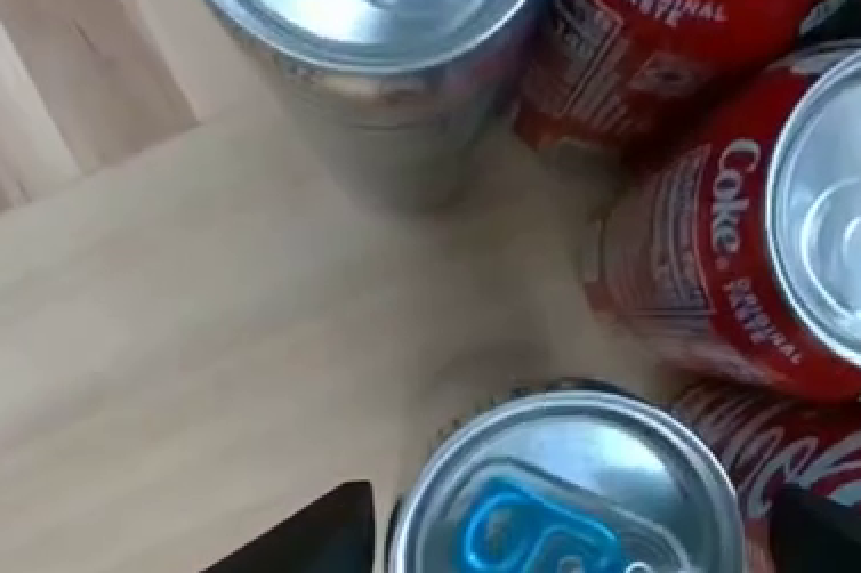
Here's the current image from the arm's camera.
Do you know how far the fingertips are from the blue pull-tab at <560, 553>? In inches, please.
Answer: 0.3 inches
